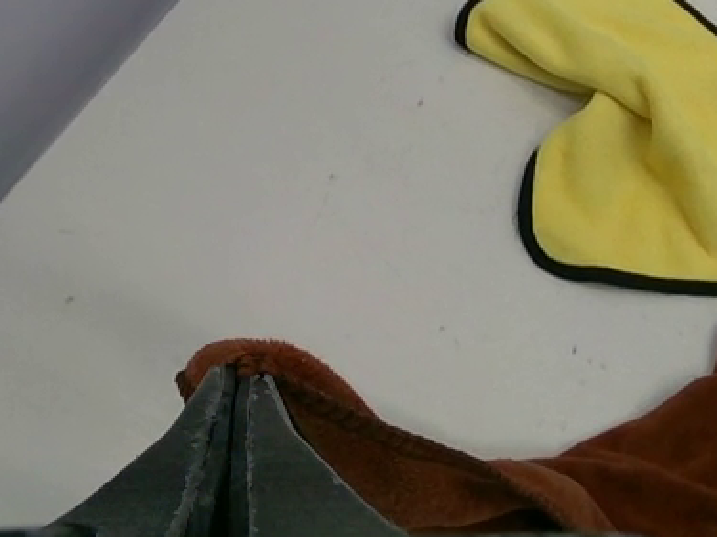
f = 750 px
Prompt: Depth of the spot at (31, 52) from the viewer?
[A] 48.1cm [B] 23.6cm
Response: A

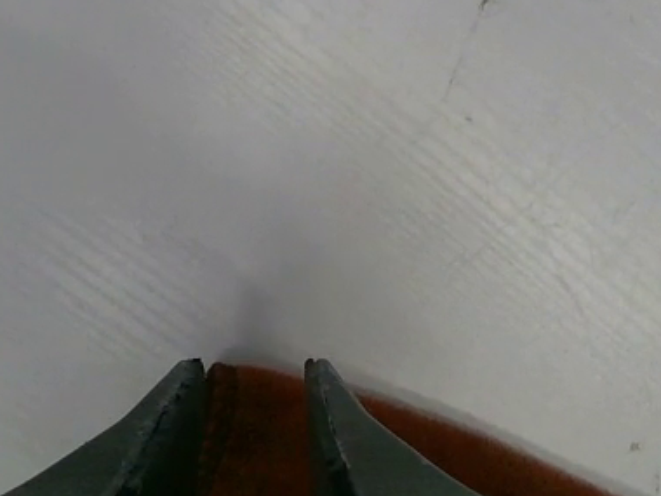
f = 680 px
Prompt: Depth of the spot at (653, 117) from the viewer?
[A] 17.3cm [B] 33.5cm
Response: A

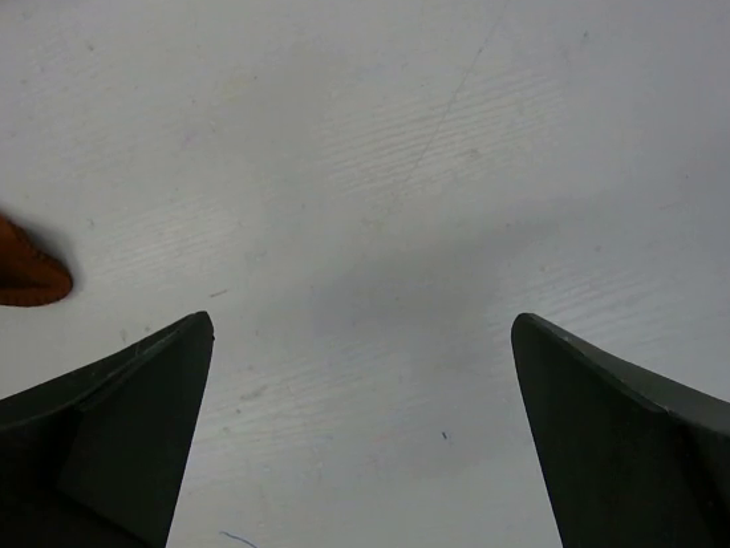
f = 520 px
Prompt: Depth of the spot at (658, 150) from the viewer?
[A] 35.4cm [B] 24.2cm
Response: B

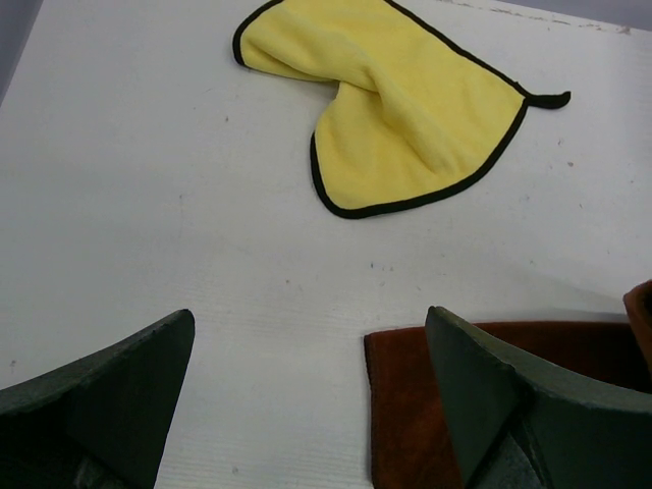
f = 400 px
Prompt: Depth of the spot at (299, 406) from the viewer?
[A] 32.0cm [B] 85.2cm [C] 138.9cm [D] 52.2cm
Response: A

